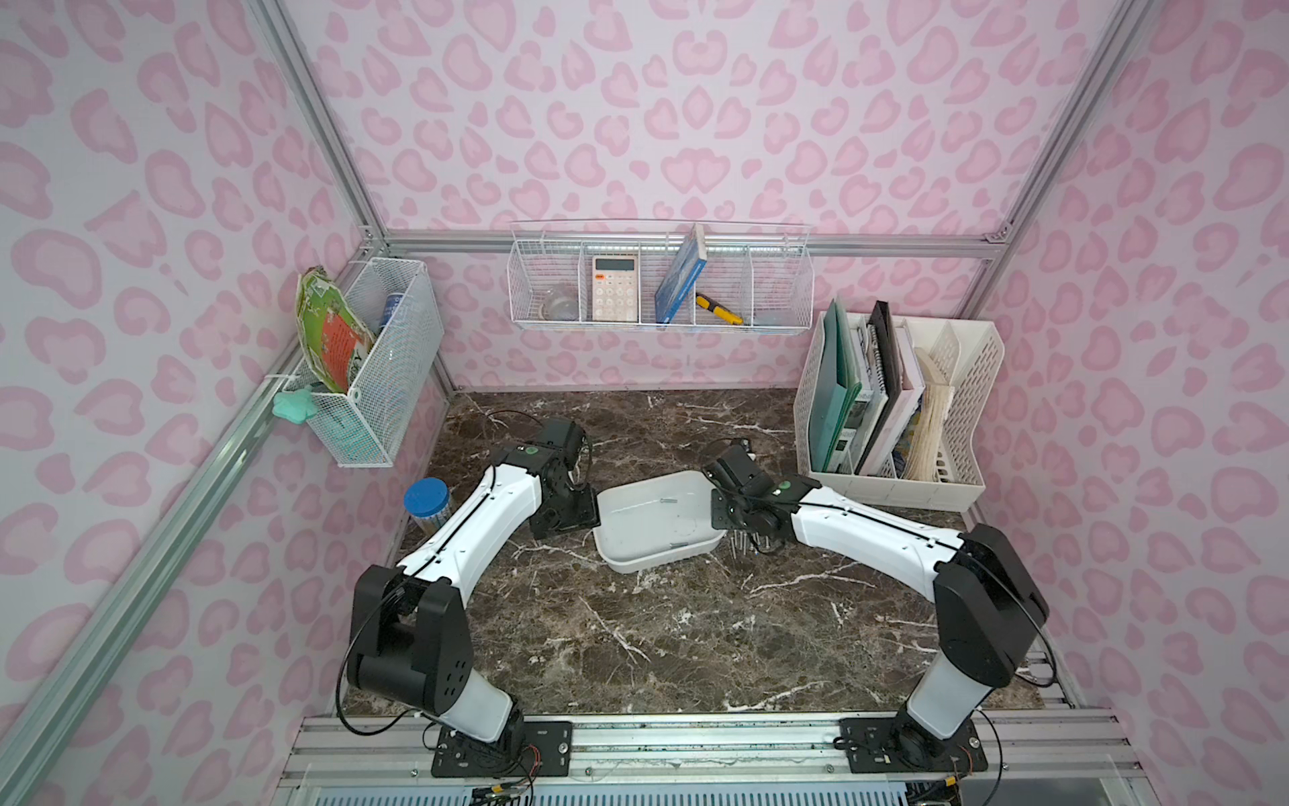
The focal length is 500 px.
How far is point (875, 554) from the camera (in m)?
0.538
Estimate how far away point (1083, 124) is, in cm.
79.6
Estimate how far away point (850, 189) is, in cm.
91.8
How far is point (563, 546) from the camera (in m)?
0.968
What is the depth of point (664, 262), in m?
0.986
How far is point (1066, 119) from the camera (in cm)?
80.9
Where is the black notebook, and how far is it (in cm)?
(882, 340), 89.2 cm
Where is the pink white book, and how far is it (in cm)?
(910, 390), 80.4 cm
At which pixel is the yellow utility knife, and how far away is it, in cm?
(709, 304), 99.9 cm
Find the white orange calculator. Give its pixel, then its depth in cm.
(614, 280), 96.6 cm
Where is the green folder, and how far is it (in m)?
(837, 388), 0.805 m
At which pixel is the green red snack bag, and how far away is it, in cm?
(335, 340), 77.1 cm
